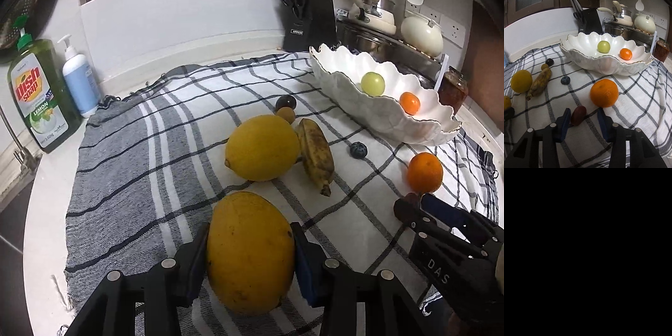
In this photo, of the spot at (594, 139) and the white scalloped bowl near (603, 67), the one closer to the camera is the spot at (594, 139).
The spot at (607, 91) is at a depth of 11 cm.
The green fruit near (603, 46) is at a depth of 25 cm.
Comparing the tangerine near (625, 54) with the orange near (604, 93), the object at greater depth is the tangerine.
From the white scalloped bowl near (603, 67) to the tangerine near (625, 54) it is 15 cm.
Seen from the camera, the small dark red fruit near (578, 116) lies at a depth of 11 cm.
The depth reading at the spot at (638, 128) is 6 cm.
